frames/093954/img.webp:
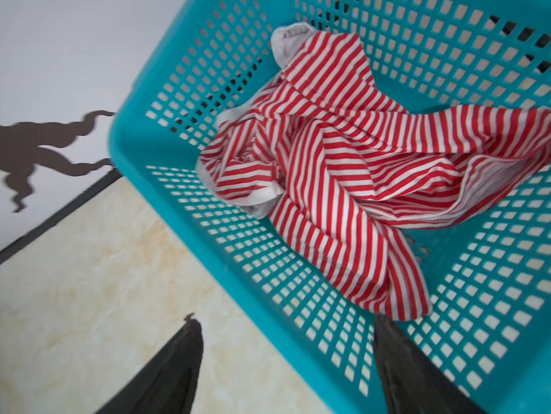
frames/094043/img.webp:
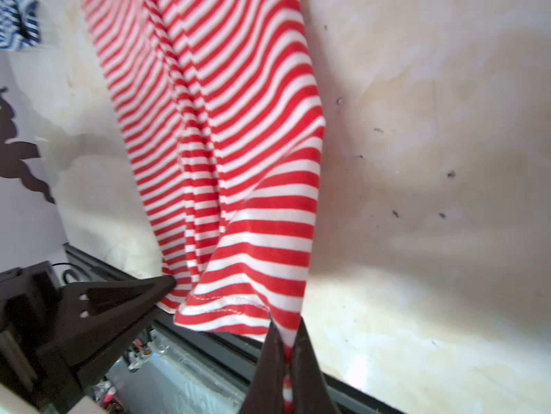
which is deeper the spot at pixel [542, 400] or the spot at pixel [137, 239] spot at pixel [137, 239]
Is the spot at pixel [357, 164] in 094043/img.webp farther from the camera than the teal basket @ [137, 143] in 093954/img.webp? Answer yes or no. No
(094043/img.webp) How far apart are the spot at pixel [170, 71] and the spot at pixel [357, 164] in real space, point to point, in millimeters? 131
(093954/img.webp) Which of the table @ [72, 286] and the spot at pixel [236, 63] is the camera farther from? table @ [72, 286]
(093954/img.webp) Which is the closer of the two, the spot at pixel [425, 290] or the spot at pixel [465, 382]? spot at pixel [465, 382]
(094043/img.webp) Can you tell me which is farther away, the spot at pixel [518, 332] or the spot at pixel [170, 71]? spot at pixel [170, 71]
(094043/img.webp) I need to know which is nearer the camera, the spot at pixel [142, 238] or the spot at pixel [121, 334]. spot at pixel [121, 334]
